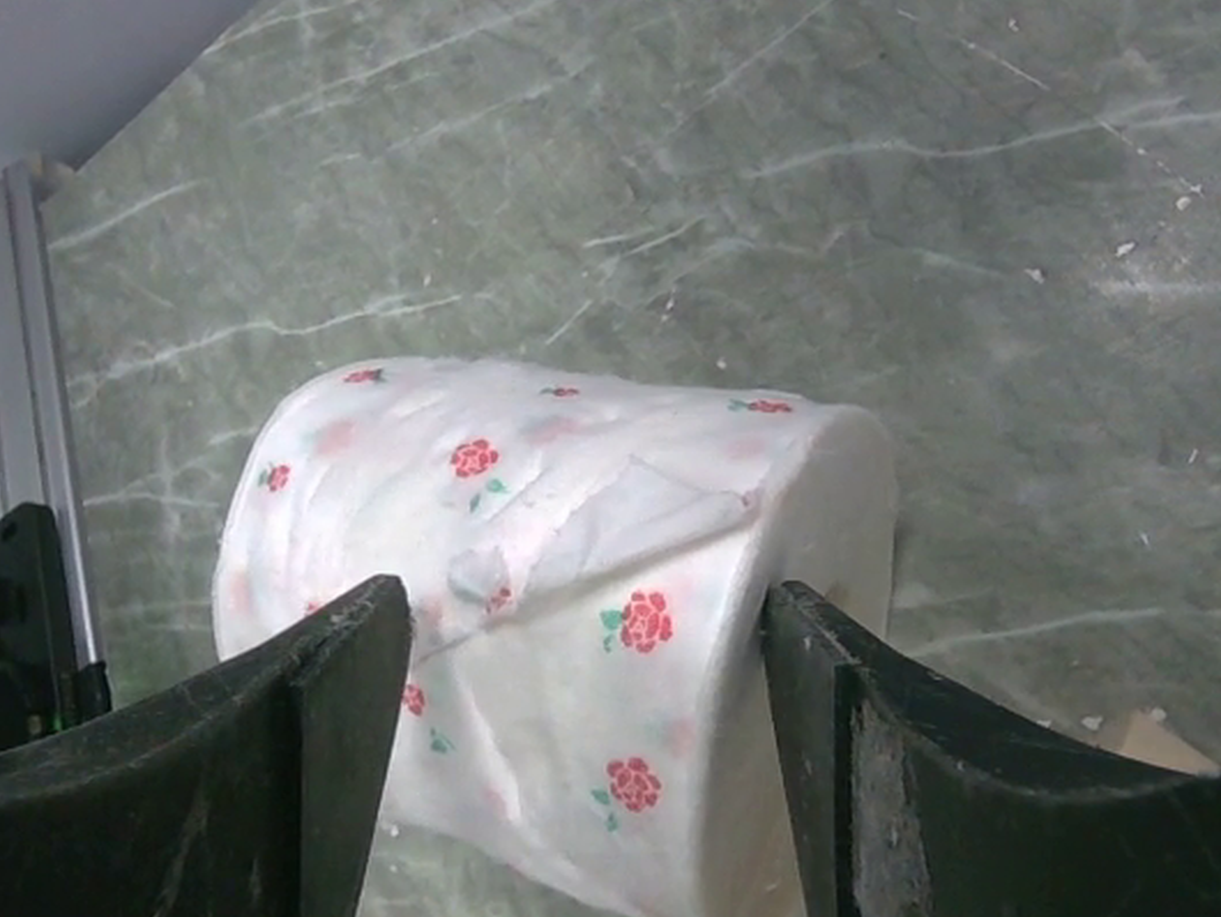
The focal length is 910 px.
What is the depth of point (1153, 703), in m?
0.20
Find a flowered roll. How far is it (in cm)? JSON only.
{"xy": [558, 627], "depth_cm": 14.7}
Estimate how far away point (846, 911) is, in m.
0.10
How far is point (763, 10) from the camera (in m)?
0.28
